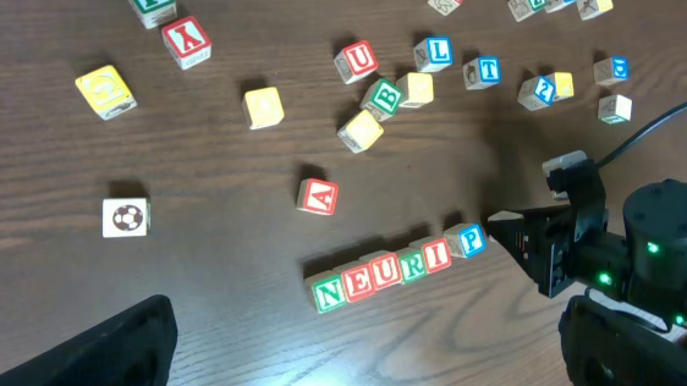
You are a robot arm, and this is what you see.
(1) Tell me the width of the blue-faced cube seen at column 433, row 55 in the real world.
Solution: Approx. 4.2 centimetres
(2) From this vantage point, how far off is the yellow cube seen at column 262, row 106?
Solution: Approx. 36.4 centimetres
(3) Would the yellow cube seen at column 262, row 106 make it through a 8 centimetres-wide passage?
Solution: Yes
